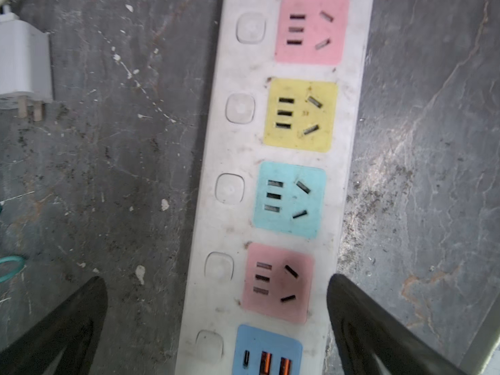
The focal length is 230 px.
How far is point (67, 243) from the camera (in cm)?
18.4
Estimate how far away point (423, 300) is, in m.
0.132
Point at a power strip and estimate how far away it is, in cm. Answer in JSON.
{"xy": [293, 26], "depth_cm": 12.0}
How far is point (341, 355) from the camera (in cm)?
8.5
